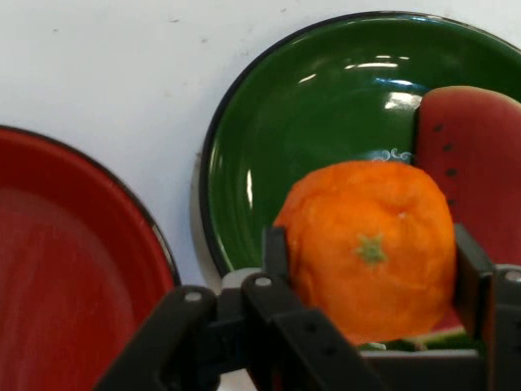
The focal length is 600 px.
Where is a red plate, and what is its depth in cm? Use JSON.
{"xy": [51, 258], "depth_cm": 32.7}
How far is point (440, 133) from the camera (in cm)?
34.4
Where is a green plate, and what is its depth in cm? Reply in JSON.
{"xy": [333, 94], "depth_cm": 37.1}
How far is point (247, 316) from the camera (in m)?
0.131
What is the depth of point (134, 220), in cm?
30.6
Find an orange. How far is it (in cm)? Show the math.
Position in the image: (370, 243)
Edges: (346, 163), (396, 339)
Size in the image = sqrt((396 - 346)^2 + (339 - 163)^2) = 183 px
Physical size: about 5.2 cm
Depth = focal length * physical size / size in the image = 600 * 5.2 / 183 = 17.0 cm
